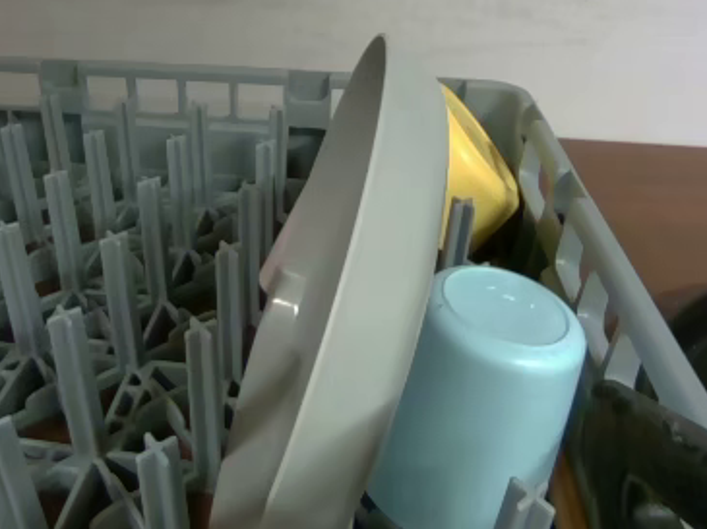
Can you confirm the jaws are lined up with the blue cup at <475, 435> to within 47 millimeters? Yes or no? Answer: No
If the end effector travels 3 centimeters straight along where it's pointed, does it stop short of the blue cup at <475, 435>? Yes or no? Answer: Yes
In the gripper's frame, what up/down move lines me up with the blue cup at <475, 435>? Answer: 88 millimeters down
